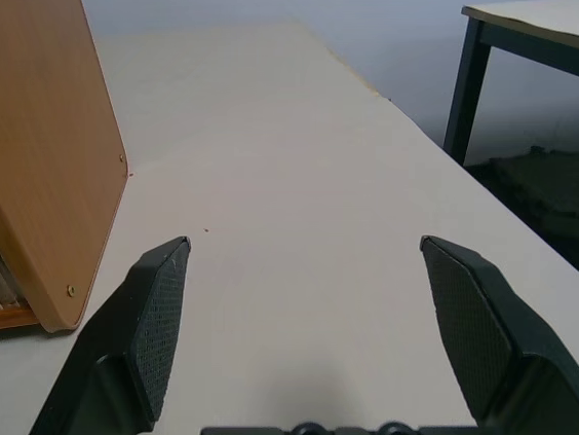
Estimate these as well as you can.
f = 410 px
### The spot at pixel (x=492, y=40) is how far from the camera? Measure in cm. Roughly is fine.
65 centimeters

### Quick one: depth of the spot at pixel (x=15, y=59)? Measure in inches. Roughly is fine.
6 inches

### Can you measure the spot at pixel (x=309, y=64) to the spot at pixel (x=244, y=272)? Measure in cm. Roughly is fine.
38 centimeters

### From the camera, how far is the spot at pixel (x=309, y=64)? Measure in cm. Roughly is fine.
52 centimeters

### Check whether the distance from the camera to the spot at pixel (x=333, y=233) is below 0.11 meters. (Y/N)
N

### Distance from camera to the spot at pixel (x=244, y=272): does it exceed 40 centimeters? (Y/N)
N

